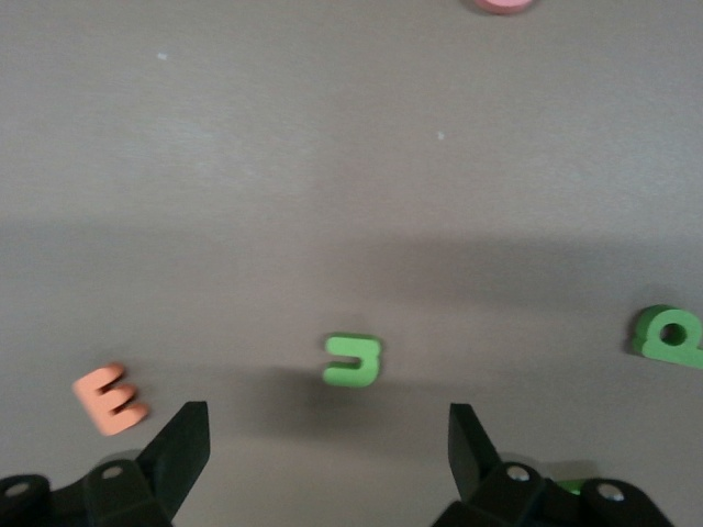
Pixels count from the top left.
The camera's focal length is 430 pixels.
- Which half, top or bottom, does the orange letter at pixel (x=103, y=401) occupy after the frame is given a three-quarter turn anticlockwise?
= top
- From the camera's view, the orange letter at pixel (x=103, y=401) is not on which side of the small green letter at pixel (x=359, y=373): right or left?
= right
